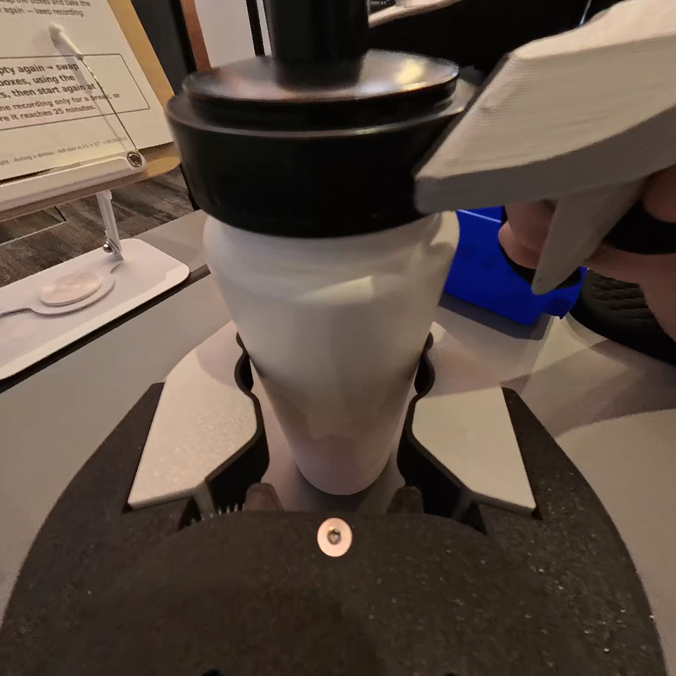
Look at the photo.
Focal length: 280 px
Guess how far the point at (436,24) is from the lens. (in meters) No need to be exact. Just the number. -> 0.08
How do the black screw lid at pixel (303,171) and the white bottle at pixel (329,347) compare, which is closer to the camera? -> black screw lid
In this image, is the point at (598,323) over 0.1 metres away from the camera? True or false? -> true
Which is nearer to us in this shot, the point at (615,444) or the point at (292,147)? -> point at (292,147)
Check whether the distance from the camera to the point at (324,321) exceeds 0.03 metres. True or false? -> true
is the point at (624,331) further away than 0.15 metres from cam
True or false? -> true
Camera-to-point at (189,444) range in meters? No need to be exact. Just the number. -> 0.07
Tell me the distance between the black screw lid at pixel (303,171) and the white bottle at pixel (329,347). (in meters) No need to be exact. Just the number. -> 0.04
